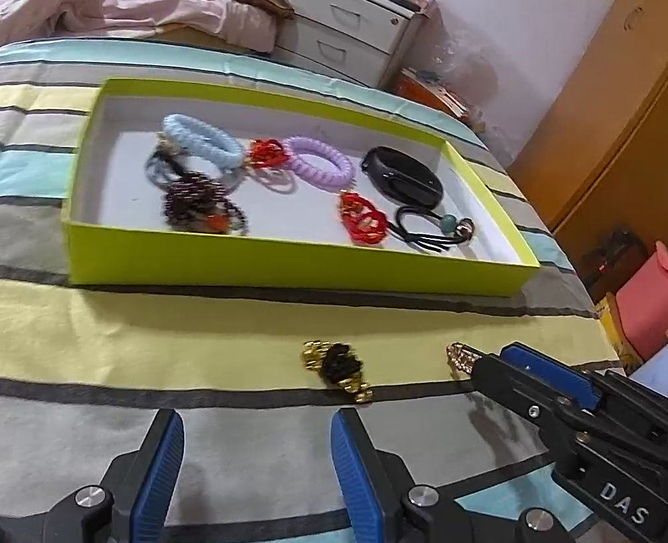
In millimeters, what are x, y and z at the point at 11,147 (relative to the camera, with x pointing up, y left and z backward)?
(83, 188, -179)

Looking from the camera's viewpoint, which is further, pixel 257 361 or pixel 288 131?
pixel 288 131

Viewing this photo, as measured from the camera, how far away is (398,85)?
140.0cm

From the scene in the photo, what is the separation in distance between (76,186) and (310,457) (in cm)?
14.9

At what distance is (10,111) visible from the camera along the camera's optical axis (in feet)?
0.653

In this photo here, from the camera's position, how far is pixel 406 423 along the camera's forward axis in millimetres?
171

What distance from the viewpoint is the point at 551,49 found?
131.5 centimetres

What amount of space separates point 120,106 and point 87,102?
44 millimetres

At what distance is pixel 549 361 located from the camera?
184 millimetres

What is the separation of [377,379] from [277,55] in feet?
4.486

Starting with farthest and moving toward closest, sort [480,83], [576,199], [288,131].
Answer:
[480,83]
[576,199]
[288,131]

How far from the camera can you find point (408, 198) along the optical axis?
0.287 metres

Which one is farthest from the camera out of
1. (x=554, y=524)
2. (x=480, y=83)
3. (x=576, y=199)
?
(x=480, y=83)

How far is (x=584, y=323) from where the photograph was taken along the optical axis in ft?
1.029

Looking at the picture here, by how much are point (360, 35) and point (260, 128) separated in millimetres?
1099

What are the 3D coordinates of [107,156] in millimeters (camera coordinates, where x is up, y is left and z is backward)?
(72, 129, -205)

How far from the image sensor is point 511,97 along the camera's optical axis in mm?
1497

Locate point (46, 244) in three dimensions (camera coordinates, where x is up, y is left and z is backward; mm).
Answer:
(16, 128, -150)

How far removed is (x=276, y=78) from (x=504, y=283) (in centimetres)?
28.7

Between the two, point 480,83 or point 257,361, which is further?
point 480,83

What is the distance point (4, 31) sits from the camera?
0.383m

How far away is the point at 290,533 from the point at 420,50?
1682 millimetres

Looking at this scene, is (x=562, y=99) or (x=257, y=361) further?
(x=562, y=99)
